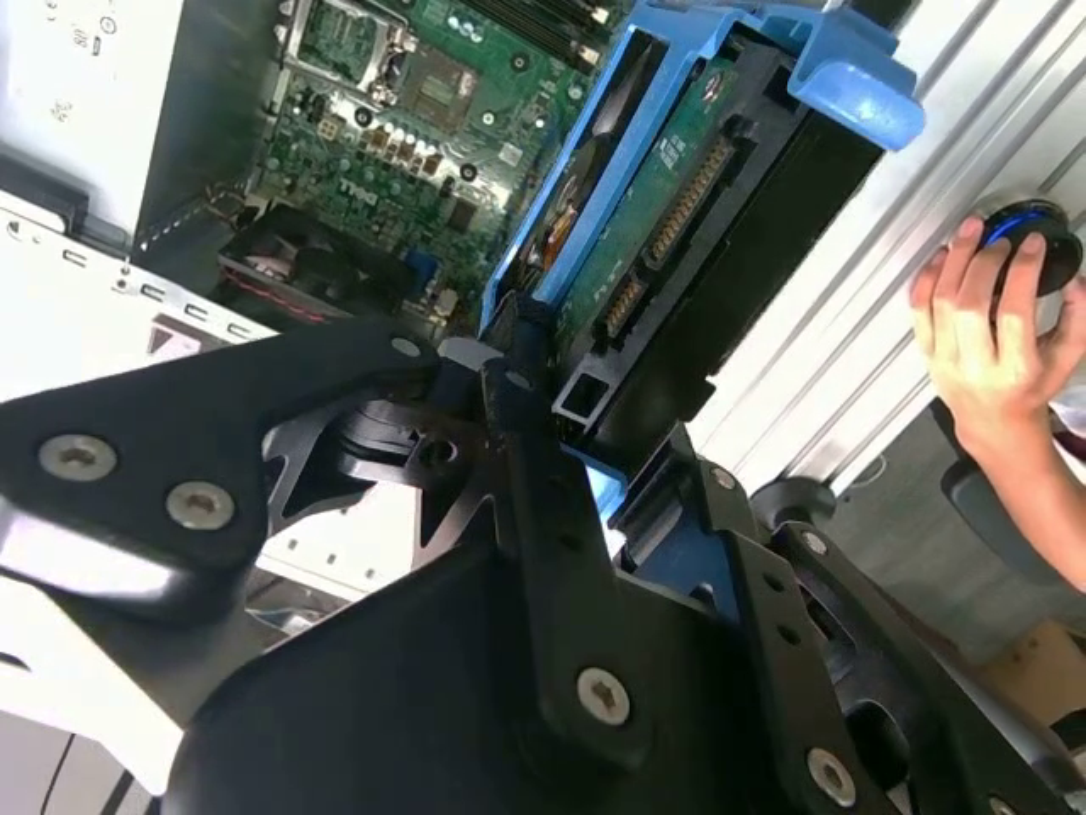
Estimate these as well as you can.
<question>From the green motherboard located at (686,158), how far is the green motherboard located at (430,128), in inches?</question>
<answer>13.9 in</answer>
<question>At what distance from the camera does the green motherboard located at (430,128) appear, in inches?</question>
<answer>16.9 in</answer>
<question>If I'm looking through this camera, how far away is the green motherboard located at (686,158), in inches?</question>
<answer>4.6 in</answer>
